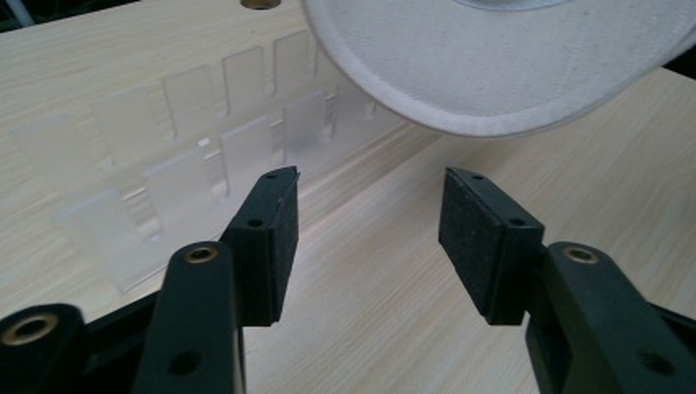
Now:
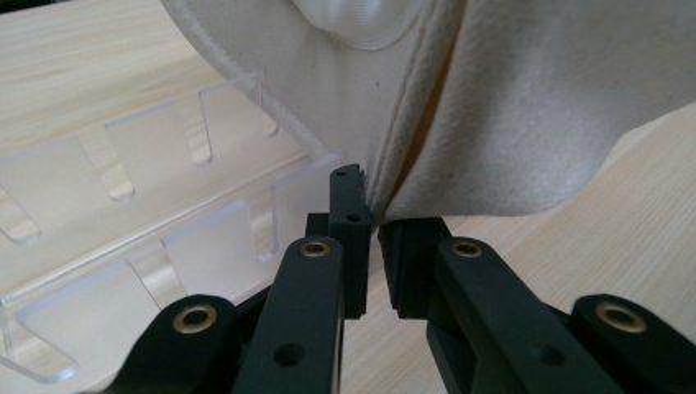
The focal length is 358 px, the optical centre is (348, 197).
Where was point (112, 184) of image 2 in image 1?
[160, 129]
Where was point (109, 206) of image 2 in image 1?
[158, 146]
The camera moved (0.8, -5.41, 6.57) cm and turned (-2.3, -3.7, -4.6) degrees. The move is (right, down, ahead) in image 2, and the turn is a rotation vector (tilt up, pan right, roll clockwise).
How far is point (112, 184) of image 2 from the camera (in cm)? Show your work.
Match in image 1: (160, 129)
Lens distortion: small
Corrected for the turn = (160, 129) rotated by (2.3, 3.7, 4.6) degrees = (193, 103)
Parallax in x = 193 - 112 = 81 px
Pixels from centre = 193 - 348 = -155 px
Depth = (focal length * move right - pixels from centre * move ahead) / parallax = (358 * 0.8 - (-155) * 6.57) / 81 = (286.4 - (-1018.35)) / 81 = 1304.75 / 81 = 16.1 cm
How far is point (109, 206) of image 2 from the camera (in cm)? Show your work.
Match in image 1: (158, 146)
Lens distortion: small
Corrected for the turn = (158, 146) rotated by (2.3, 3.7, 4.6) degrees = (191, 119)
Parallax in y = 119 - 206 = -87 px
Pixels from centre = 119 - 197 = -78 px
Depth = (focal length * move down - pixels from centre * move ahead) / parallax = (358 * (-5.41) - (-78) * 6.57) / (-87) = (-1936.78 - (-512.46)) / (-87) = -1424.32 / (-87) = 16.4 cm
